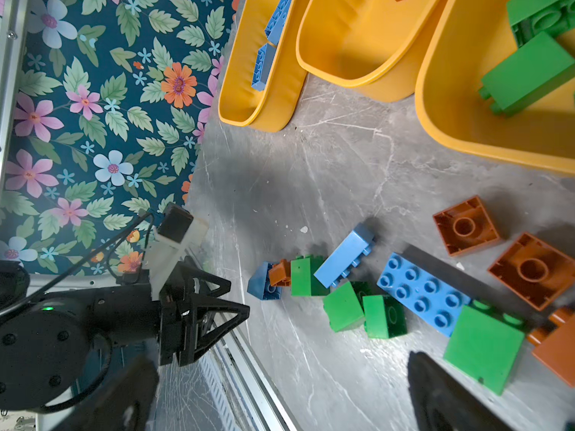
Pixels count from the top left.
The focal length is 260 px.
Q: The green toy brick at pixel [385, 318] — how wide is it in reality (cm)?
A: 3.5 cm
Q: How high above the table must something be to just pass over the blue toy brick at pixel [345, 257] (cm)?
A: 3.3 cm
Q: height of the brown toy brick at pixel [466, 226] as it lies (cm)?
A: 2.4 cm
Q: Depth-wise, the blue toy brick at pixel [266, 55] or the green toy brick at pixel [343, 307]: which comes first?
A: the green toy brick
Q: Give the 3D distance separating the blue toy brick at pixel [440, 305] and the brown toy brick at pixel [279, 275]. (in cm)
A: 16.8 cm
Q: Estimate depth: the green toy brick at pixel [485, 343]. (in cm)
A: 15.6 cm
